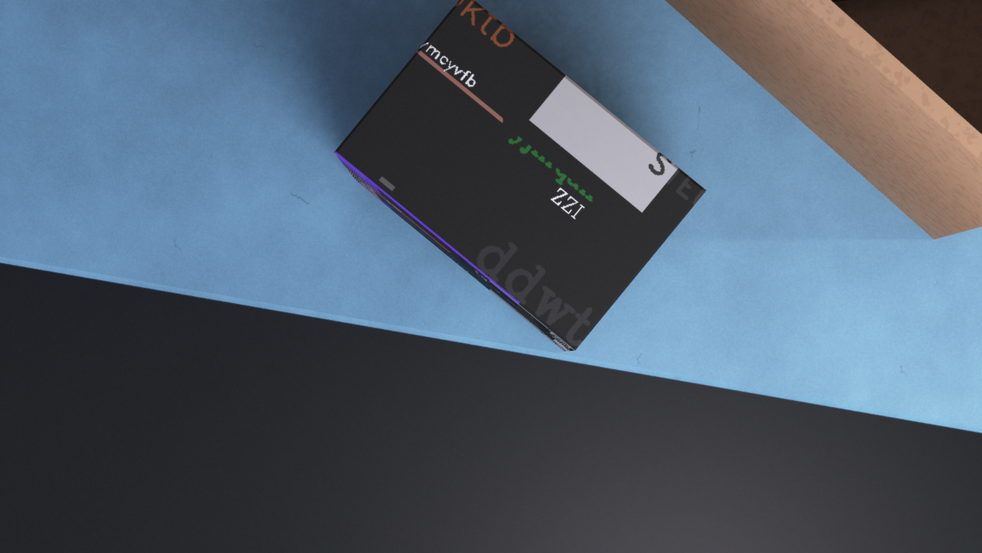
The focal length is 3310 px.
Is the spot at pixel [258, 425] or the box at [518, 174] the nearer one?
the box at [518, 174]
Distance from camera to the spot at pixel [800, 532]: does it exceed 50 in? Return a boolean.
true
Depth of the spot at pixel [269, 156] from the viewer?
45 in
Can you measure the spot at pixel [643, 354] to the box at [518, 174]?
7 in
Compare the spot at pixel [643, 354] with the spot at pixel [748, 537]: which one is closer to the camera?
the spot at pixel [643, 354]
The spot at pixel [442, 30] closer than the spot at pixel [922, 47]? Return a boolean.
true
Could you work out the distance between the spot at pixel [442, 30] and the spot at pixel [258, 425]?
35 in
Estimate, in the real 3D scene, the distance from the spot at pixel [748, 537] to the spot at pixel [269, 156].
30 in
